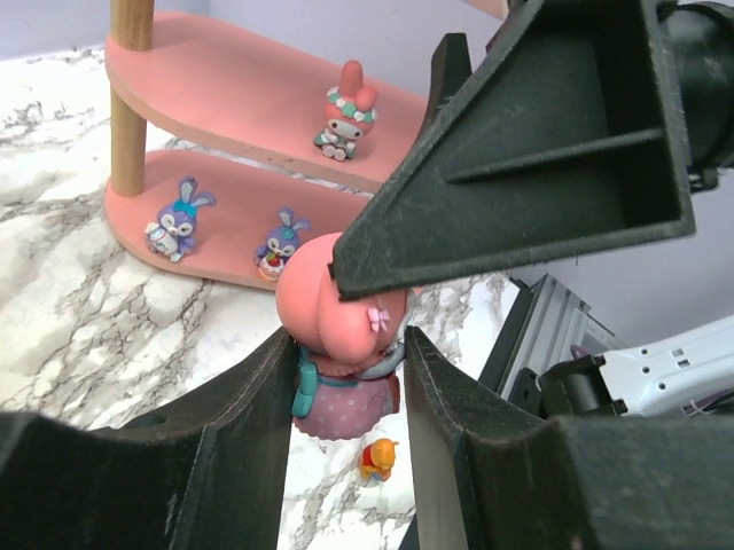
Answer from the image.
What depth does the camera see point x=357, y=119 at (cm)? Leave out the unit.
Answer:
35.0
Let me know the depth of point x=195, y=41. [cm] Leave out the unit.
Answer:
40.1
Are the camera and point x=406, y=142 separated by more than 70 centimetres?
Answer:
No
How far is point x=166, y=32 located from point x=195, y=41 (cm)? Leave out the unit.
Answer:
2.4
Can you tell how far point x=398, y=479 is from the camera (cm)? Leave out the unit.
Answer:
44.8
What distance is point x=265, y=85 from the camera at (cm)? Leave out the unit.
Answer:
40.6
